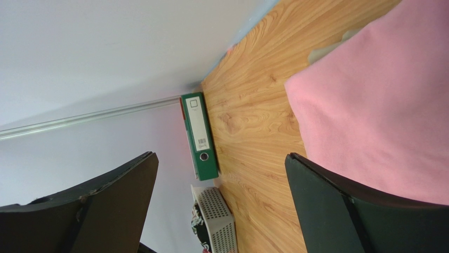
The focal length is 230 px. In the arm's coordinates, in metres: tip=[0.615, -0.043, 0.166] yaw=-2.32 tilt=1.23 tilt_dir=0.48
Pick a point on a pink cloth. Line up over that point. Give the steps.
Pink cloth: at (377, 99)
Where the gripper would land: (382, 111)
Gap right in the picture: about 0.002 m
Gap up in the picture: about 0.015 m
Picture right, in the arm's axes = (cos(yaw), sin(yaw)) = (cos(-2.32), sin(-2.32)) = (-0.681, -0.732)
Picture up, in the arm's axes = (-sin(yaw), cos(yaw)) = (0.732, -0.681)
Move = gap right * picture right + gap up * picture up = 0.002 * (-0.681, -0.732) + 0.015 * (0.732, -0.681) = (0.010, -0.012) m
Target = tip + move = (0.615, -0.043) + (0.010, -0.012) = (0.625, -0.055) m
Distance to move = sqrt(0.010^2 + (-0.012)^2) = 0.016 m
Lined up before moving (within 0.02 m)? 0.016 < 0.02, so yes
